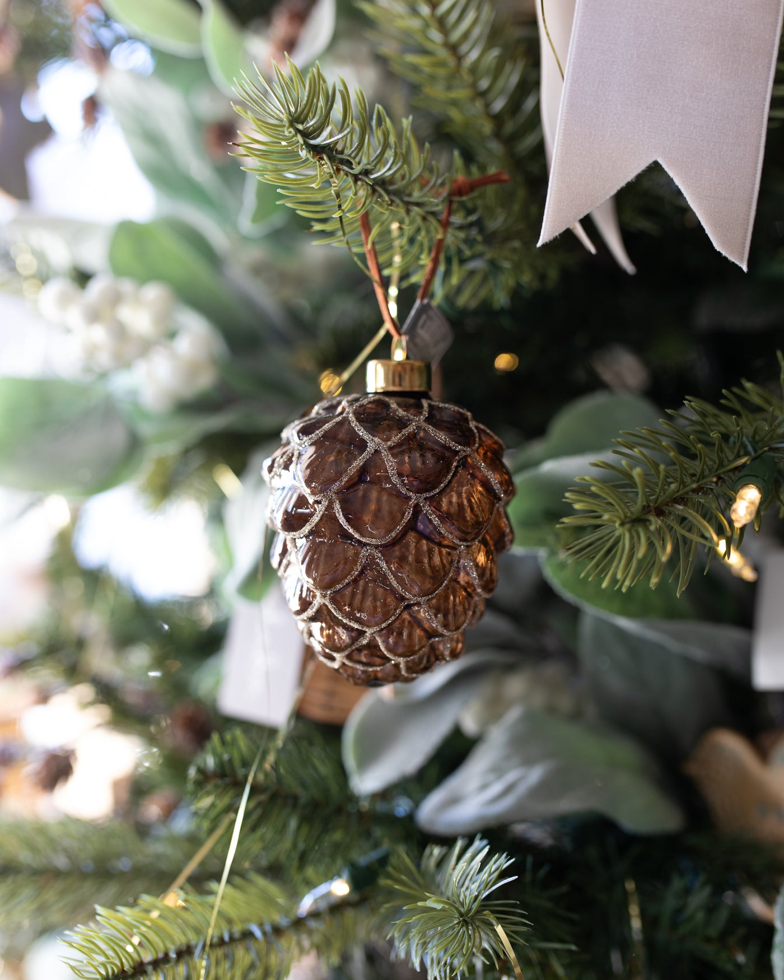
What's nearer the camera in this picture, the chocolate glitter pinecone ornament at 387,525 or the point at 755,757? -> The chocolate glitter pinecone ornament at 387,525 sits closer.
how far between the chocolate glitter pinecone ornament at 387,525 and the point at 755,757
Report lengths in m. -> I'd say 0.215m.
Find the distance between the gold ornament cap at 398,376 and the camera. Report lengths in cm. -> Depth: 31.1cm.
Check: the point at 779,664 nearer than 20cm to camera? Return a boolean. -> False
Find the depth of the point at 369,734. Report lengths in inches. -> Estimated at 17.0in.
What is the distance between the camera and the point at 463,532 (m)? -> 0.293m or so.
